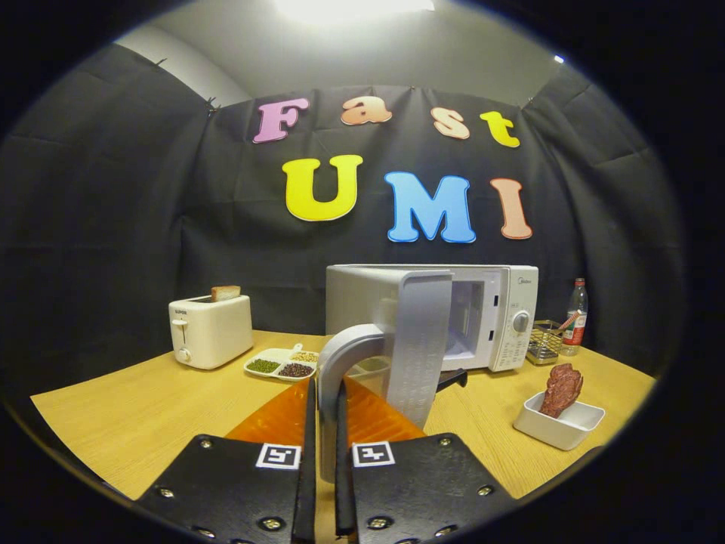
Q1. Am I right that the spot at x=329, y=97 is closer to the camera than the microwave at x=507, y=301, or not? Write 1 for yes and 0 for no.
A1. 0

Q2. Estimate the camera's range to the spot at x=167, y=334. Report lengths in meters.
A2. Approx. 0.687 m.

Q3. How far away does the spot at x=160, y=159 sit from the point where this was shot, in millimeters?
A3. Approx. 637 mm.

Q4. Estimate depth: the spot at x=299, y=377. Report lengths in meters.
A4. Approx. 0.409 m.

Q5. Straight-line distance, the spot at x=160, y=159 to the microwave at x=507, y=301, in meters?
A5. Approx. 1.228 m.

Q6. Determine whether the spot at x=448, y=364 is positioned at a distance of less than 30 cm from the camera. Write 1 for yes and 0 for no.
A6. 0

